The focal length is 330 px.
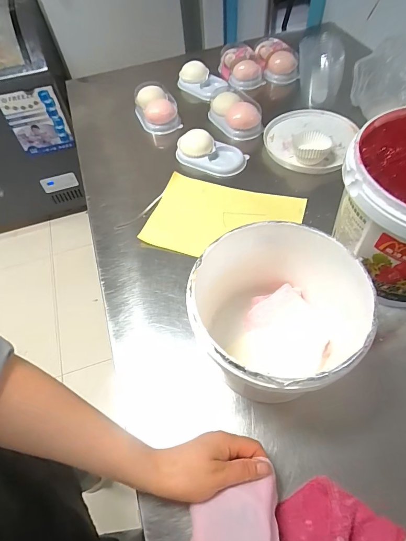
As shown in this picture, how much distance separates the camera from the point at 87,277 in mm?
521

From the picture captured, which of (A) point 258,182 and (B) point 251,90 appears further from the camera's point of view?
(B) point 251,90

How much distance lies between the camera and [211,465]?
0.31 meters

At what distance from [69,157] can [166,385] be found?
1218mm

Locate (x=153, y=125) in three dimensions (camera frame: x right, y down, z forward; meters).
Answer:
(-0.109, -0.317, 0.722)

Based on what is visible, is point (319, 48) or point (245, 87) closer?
point (319, 48)

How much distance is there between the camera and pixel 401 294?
0.43 metres

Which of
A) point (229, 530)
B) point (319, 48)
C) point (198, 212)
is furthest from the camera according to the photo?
point (319, 48)

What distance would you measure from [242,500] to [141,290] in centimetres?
30.7

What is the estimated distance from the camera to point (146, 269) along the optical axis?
0.54 meters

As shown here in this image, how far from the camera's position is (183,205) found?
0.60 m

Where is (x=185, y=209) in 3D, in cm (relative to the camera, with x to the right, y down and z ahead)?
(-3.1, -11.1, 60.0)

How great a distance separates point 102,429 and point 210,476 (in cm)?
11.0

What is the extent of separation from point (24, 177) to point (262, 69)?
42.38 inches

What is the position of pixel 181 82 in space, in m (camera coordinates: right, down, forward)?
(-0.053, -0.457, 0.803)

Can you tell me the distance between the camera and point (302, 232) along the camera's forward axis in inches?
14.85

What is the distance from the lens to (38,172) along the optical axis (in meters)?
1.40

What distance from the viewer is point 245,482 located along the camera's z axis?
321 mm

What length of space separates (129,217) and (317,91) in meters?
0.45

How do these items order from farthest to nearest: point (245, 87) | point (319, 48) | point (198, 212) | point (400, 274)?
point (245, 87) > point (319, 48) > point (198, 212) > point (400, 274)

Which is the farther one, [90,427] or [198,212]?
[198,212]

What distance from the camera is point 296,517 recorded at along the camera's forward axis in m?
0.34

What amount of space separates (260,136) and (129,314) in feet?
1.47
